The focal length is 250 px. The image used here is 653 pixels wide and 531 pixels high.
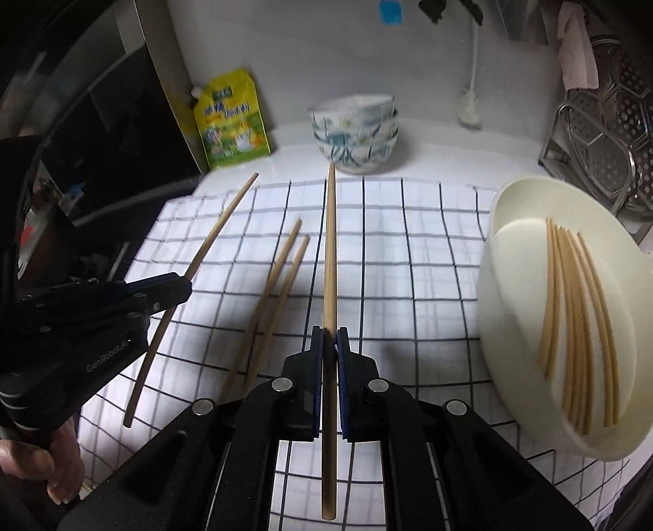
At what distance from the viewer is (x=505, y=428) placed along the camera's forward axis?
139mm

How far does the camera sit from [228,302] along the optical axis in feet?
0.79

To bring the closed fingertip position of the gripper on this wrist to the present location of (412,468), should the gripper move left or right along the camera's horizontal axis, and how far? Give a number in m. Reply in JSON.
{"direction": "right", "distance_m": 0.019}

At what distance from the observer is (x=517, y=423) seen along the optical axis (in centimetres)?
13.8

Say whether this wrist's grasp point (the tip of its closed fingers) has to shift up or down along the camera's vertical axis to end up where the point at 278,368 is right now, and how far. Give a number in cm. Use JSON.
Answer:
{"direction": "down", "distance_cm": 3.9}

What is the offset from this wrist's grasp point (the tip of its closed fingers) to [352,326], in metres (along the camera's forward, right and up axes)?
(0.083, 0.020, -0.004)

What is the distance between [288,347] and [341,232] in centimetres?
13.7

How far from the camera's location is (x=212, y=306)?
9.46 inches

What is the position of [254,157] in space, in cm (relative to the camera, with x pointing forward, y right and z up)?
(40.2, -13.3, 21.8)

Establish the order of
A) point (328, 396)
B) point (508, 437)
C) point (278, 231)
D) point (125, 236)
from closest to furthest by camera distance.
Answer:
point (328, 396) < point (508, 437) < point (278, 231) < point (125, 236)

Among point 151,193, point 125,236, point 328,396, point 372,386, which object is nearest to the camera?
point 372,386

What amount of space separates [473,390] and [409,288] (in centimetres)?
11.0

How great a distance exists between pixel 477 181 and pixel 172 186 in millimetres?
544

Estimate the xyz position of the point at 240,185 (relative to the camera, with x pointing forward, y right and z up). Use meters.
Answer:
(0.365, -0.139, 0.148)

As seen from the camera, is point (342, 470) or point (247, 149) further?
point (247, 149)

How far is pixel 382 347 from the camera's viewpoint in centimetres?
19.8

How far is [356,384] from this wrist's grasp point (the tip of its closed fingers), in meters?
0.05

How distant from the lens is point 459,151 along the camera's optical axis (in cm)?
36.1

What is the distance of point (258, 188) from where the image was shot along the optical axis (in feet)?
1.04

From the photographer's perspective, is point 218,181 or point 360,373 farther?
point 218,181

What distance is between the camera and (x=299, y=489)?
13.8 cm

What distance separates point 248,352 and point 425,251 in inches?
7.83

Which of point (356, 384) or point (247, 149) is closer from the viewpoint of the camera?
point (356, 384)

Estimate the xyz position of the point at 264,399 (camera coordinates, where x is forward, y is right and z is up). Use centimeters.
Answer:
(7.0, -2.0, -3.8)

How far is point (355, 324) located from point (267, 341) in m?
0.08

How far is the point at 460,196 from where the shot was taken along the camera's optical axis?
10.33 inches

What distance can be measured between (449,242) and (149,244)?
404 mm
